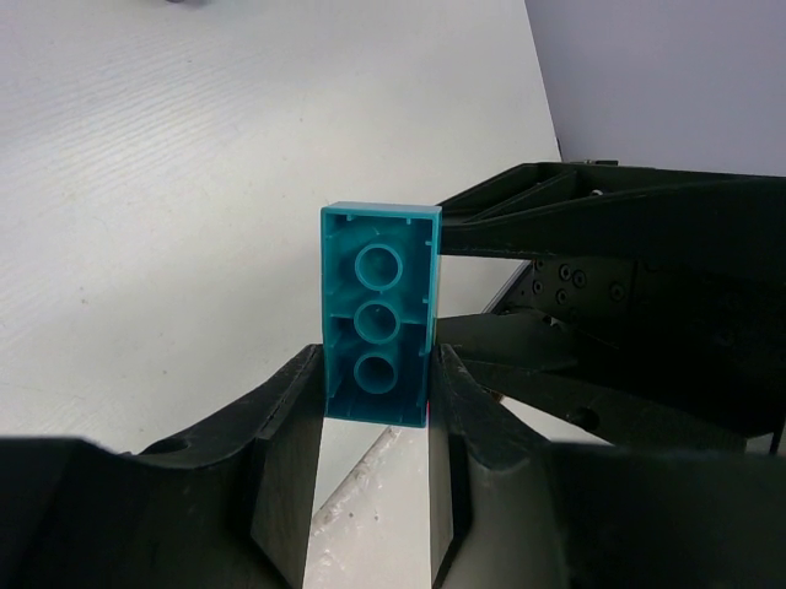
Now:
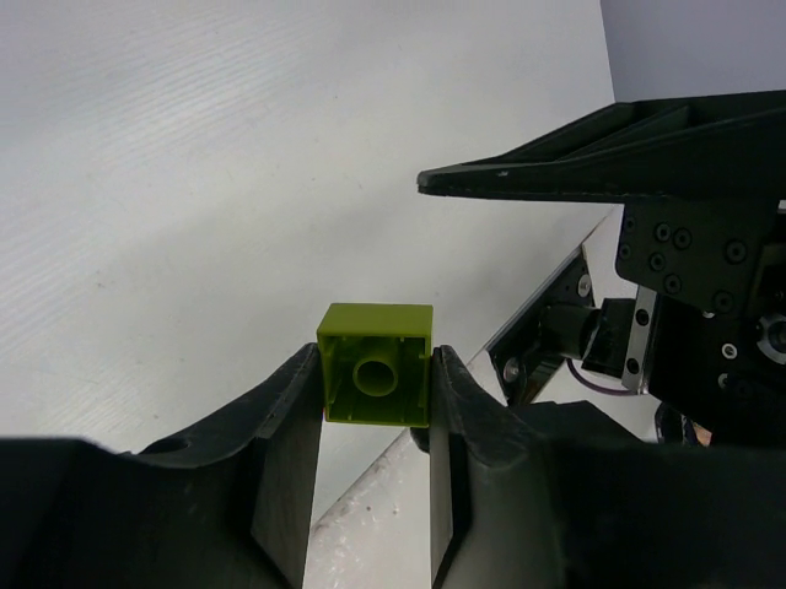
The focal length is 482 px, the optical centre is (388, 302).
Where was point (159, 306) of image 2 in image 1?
[141, 319]
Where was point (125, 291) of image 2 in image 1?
[109, 306]
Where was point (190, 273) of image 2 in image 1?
[171, 287]
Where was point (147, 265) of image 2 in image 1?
[130, 280]
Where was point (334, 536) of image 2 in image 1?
[319, 545]
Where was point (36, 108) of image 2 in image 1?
[20, 132]
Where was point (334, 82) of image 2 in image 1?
[299, 106]
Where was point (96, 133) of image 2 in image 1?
[78, 155]
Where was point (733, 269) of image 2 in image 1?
moved
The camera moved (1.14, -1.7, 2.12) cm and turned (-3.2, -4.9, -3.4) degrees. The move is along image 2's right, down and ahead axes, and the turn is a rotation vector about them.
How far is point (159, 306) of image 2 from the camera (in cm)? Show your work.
Same point in image 1: (141, 319)
Lens distortion: small
Without the rotation = (141, 319) rotated by (3.2, 4.9, 3.4) degrees = (191, 279)
Parallax in x = 191 − 159 = 32 px
Pixels from centre = 191 − 388 = -197 px
Depth = (focal length × move right − pixels from centre × move ahead) ÷ parallax = (482 × 1.14 − (-197) × 2.12) ÷ 32 = (549.48 − (-417.64)) ÷ 32 = 967.12 ÷ 32 = 30.2 cm
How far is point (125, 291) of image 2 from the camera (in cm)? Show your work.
Same point in image 1: (109, 306)
Lens distortion: small
Without the rotation = (109, 306) rotated by (3.2, 4.9, 3.4) degrees = (162, 265)
Parallax in x = 162 − 125 = 37 px
Pixels from centre = 162 − 388 = -226 px
Depth = (focal length × move right − pixels from centre × move ahead) ÷ parallax = (482 × 1.14 − (-226) × 2.12) ÷ 37 = (549.48 − (-479.12)) ÷ 37 = 1028.6 ÷ 37 = 27.8 cm
